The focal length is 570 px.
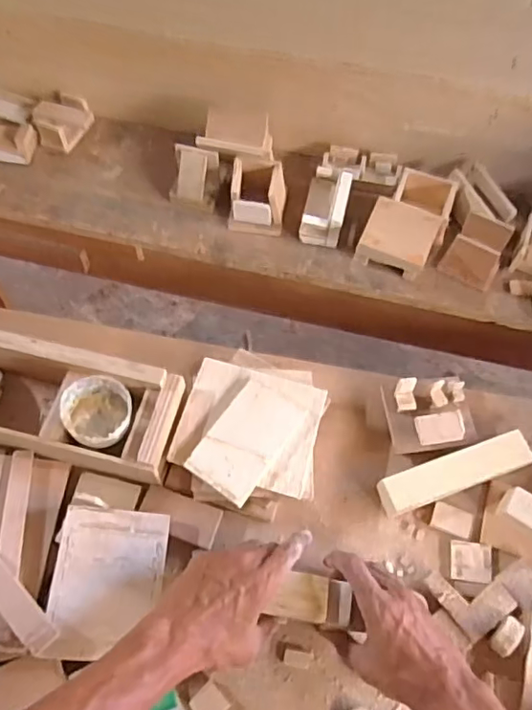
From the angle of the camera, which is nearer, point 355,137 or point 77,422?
point 77,422

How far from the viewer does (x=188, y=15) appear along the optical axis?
0.677 m

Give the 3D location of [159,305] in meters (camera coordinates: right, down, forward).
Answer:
(-0.303, -0.140, 1.610)

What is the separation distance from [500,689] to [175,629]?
0.316 m

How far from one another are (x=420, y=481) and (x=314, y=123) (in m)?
0.482

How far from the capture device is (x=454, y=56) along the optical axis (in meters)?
0.644

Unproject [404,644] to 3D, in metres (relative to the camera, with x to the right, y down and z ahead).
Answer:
(0.113, 0.236, 0.463)

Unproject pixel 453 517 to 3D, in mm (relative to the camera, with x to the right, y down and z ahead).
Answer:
(197, 171, 598)

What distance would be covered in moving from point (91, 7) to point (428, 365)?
45.73 inches

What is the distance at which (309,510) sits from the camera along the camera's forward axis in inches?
23.67

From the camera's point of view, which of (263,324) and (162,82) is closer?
(162,82)

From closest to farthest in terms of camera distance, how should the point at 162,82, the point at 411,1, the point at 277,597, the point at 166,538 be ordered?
the point at 277,597 < the point at 166,538 < the point at 411,1 < the point at 162,82

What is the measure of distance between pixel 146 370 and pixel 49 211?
0.305 metres

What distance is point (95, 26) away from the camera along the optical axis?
0.718 m

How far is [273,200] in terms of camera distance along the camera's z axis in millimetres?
705

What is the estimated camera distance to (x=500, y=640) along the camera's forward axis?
527mm

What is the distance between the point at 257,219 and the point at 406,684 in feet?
1.724

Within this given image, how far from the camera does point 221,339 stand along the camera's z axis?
158.7 centimetres

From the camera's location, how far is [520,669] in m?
0.525

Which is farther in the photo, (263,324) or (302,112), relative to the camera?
(263,324)

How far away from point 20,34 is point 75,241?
28.1cm

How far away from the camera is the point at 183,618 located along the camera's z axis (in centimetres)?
45.1

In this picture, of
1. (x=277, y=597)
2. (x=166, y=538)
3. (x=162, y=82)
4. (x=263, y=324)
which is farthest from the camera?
(x=263, y=324)
